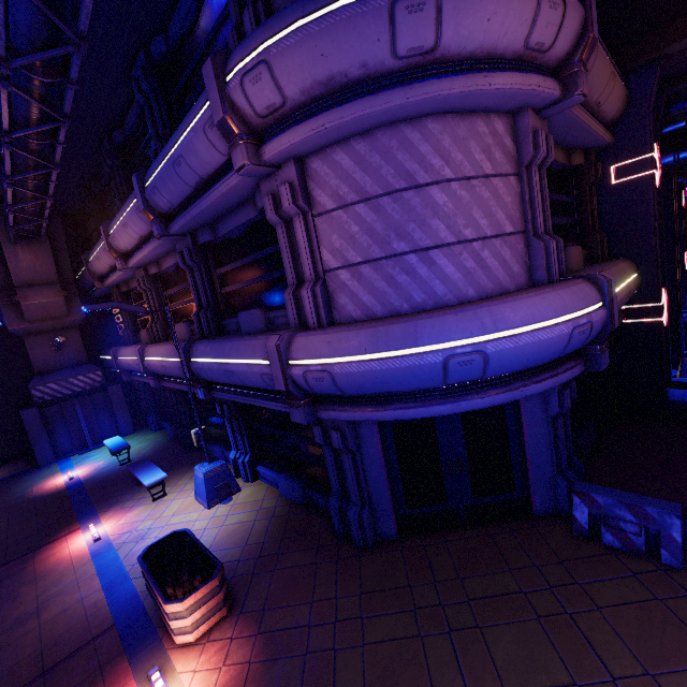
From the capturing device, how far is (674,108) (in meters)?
10.7

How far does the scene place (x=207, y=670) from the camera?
5.31 metres

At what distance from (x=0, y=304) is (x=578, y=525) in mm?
22582

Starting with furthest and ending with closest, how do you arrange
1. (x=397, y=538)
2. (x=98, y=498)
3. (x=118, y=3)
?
(x=98, y=498), (x=118, y=3), (x=397, y=538)

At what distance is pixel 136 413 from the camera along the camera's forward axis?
71.3 feet

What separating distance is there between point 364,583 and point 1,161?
45.8ft

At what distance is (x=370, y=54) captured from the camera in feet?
15.2

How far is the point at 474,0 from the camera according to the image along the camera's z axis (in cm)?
441

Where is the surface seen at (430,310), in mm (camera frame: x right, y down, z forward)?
(1437, -538, 5641)

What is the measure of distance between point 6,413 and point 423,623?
22.7 metres

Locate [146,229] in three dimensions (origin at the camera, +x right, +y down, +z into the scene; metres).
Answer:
(-5.96, -3.46, 10.39)

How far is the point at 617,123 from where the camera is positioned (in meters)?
8.98

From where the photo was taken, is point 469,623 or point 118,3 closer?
point 469,623

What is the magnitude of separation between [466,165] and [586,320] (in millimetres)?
3167

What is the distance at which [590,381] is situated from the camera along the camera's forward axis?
33.4ft

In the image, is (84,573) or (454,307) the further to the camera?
(84,573)

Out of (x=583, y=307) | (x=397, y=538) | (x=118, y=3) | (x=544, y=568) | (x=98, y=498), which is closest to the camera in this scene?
(x=583, y=307)

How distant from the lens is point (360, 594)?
6.11 m

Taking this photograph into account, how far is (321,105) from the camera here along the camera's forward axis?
205 inches

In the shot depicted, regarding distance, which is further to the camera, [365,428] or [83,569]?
[83,569]

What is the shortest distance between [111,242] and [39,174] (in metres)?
3.01

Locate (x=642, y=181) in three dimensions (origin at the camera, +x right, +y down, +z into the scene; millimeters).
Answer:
(7765, -4196, 8922)

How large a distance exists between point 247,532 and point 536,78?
10.6m
